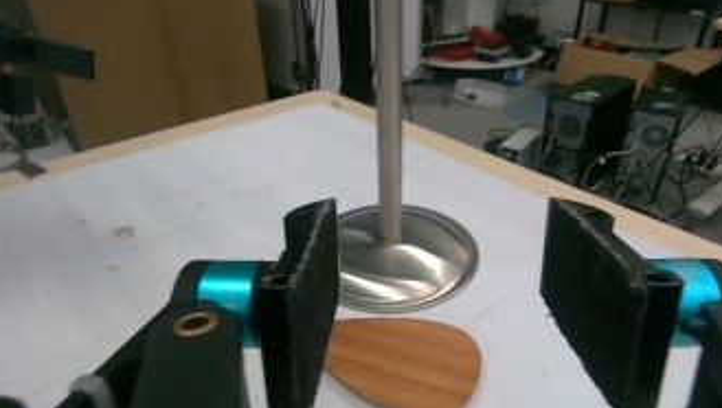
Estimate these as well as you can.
Query: Looking at this photo, what's the depth of point 281,209, in cm? A rough figure will do.
Result: around 47 cm
Query: I'd like to know the distance between point 288,110 and the stand seen at 400,253. (Unit: cm) A rough figure will do.
Result: around 40 cm
Query: Q: distance between the blade seen at 404,367 and point 281,209, in cm? A rough figure will do.
Result: around 23 cm
Query: Quick one: depth of the blade seen at 404,367, in cm? A rough figure will do.
Result: around 29 cm
Query: At what distance from the camera does point 578,134 appear, in cm? A rough figure will do.
Result: around 159 cm
